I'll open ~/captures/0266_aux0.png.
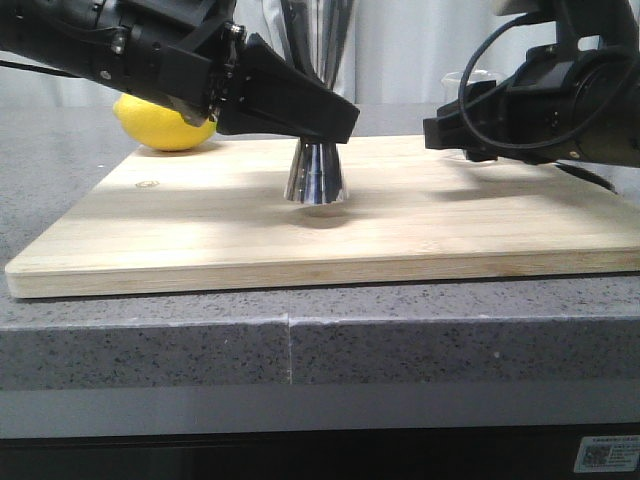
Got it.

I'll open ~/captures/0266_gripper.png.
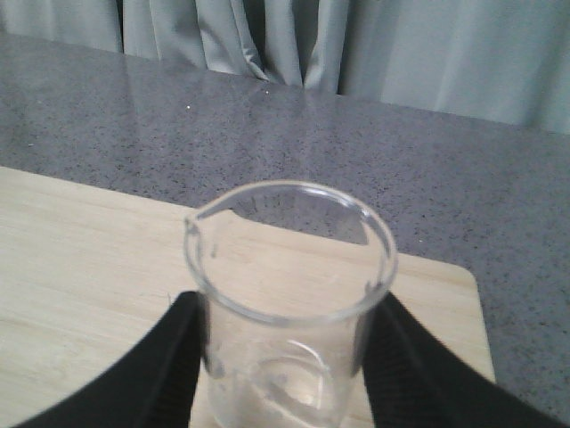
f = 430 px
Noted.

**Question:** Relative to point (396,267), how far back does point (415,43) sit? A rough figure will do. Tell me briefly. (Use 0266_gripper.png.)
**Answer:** With point (396,267) set to zero depth, point (415,43) sits at 33 centimeters.

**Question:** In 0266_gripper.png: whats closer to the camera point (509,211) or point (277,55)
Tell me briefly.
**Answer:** From the camera's viewpoint, the closer of point (509,211) and point (277,55) is point (509,211).

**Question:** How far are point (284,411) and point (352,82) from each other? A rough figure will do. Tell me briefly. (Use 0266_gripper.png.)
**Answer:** The vector from point (284,411) to point (352,82) has a length of 46 centimeters.

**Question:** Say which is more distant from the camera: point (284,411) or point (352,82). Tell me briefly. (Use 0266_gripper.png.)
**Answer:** From the camera's viewpoint, the farther of point (284,411) and point (352,82) is point (352,82).

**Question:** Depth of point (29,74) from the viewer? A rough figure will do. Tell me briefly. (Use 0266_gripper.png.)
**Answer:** Measured from the camera, point (29,74) is 46 centimeters away.

